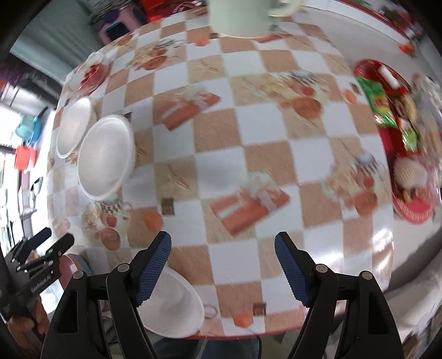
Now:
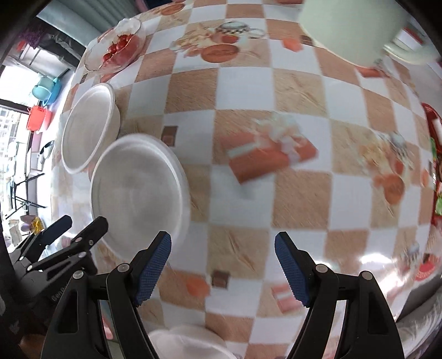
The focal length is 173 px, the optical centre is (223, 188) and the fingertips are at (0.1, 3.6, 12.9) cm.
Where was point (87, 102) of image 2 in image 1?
[73, 112]
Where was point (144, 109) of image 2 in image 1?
[111, 109]
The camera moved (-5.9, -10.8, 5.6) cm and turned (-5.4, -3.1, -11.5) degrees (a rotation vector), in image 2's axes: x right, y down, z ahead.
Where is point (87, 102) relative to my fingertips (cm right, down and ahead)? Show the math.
Same point in image 1: (73, 112)
Lens distortion: too large to triangulate
Depth ≈ 17.2 cm
Right of the camera ≈ -20.4 cm
Down from the camera ≈ -13.0 cm
From the fingertips = (right, down, depth) - fingertips = (-20.4, -13.0, 17.2) - (0.1, 3.6, 12.9) = (-20.5, -16.6, 4.3) cm
Would the fingertips close on that exact spot? no
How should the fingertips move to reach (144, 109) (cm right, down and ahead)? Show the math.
Same point in image 1: (111, 109)
Lens distortion: too large to triangulate
Depth ≈ 18.0 cm
Right of the camera ≈ -9.7 cm
Down from the camera ≈ -9.7 cm
From the fingertips = (right, down, depth) - fingertips = (-9.7, -9.7, 18.0) - (0.1, 3.6, 12.9) = (-9.8, -13.3, 5.1) cm
Would the fingertips close on that exact spot? no
